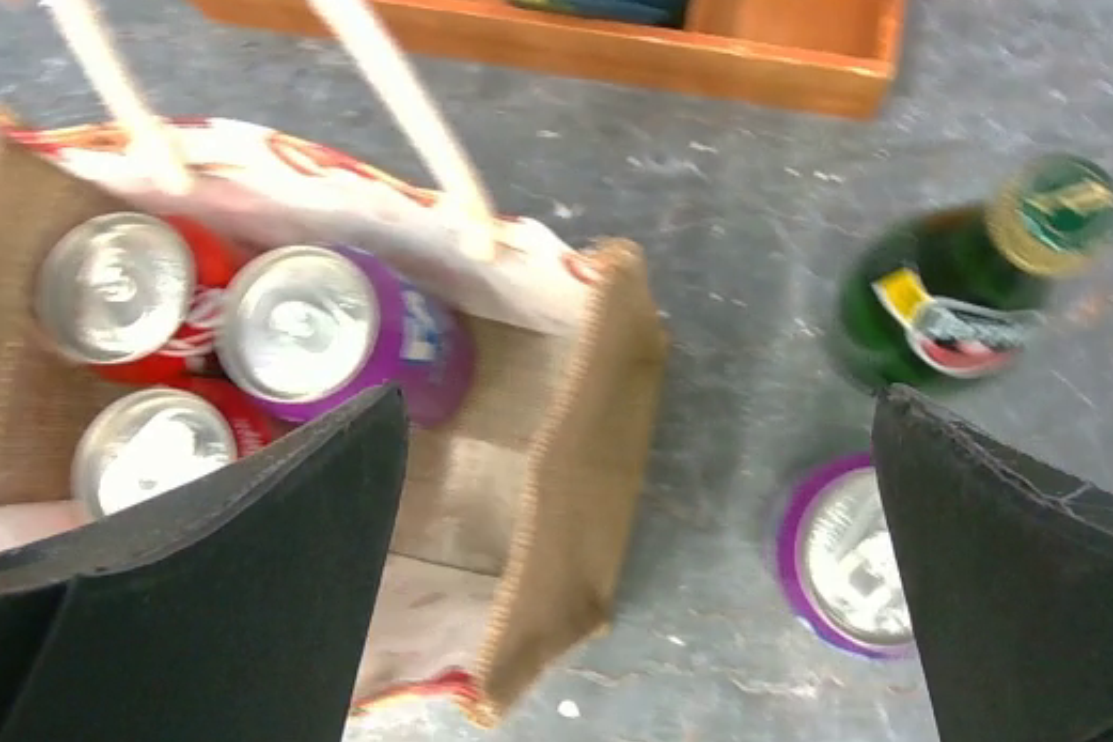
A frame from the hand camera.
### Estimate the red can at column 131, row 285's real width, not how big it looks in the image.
61 millimetres.

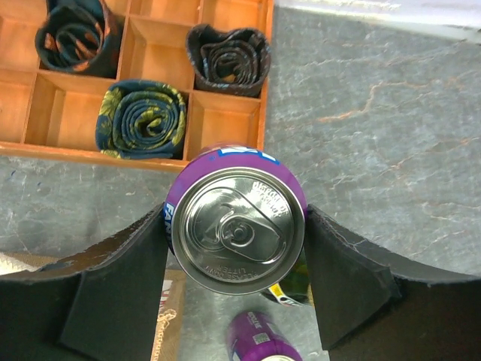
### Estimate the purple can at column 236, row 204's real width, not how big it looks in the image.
60 millimetres.

